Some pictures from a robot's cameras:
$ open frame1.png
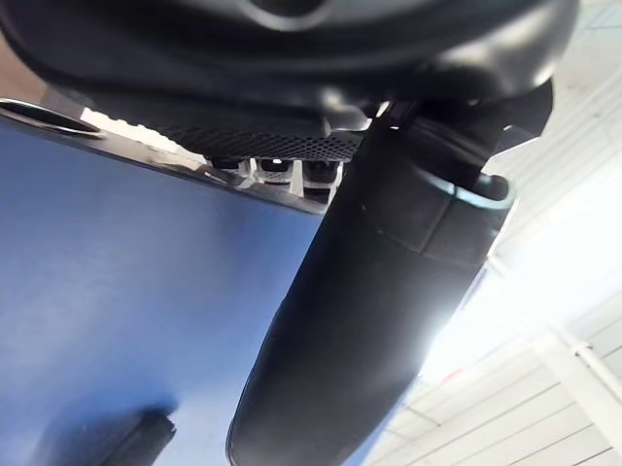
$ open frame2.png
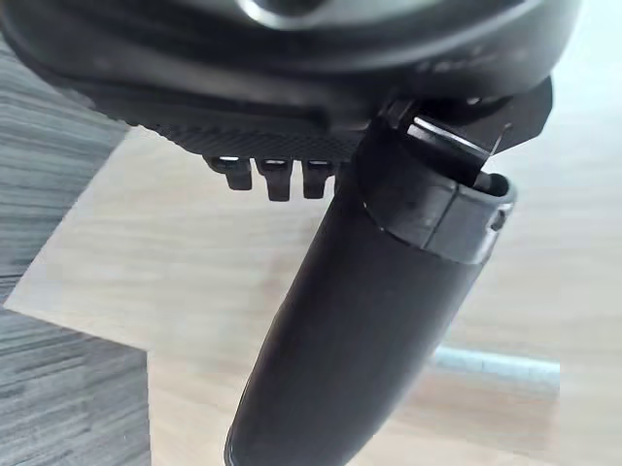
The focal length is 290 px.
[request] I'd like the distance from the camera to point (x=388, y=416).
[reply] 0.069 m
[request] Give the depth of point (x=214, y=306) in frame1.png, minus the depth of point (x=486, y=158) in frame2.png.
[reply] 0.056 m
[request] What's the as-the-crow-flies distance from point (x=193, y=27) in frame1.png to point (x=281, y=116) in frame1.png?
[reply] 0.018 m
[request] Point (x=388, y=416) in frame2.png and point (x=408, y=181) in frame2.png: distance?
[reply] 0.055 m
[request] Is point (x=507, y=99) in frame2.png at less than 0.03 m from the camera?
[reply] no
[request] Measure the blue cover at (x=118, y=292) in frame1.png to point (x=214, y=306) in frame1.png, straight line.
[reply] 0.030 m
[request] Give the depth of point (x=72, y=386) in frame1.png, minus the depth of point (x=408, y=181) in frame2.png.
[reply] 0.038 m
